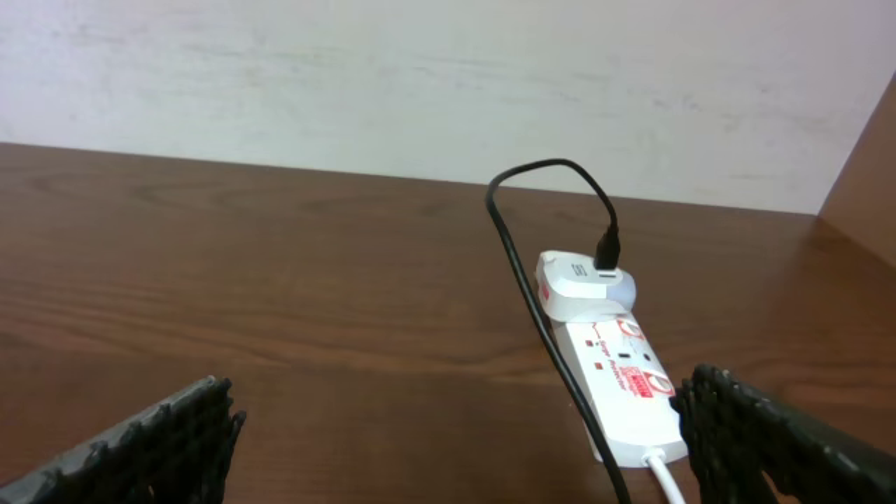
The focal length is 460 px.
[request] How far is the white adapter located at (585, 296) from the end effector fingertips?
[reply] 26.9cm
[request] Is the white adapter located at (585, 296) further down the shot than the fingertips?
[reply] no
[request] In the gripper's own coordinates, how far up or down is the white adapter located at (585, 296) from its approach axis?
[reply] 10.3cm down
